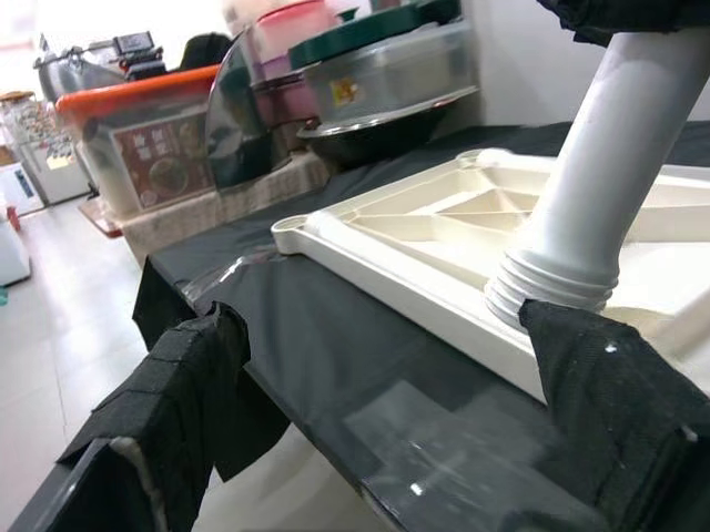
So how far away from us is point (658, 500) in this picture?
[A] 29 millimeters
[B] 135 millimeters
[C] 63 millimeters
[C]
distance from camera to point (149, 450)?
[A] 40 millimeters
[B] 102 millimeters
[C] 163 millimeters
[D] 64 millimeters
[D]
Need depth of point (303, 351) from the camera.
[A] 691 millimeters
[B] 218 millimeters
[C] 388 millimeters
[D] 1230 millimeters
[C]
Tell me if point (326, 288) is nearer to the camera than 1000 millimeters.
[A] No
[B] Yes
[B]
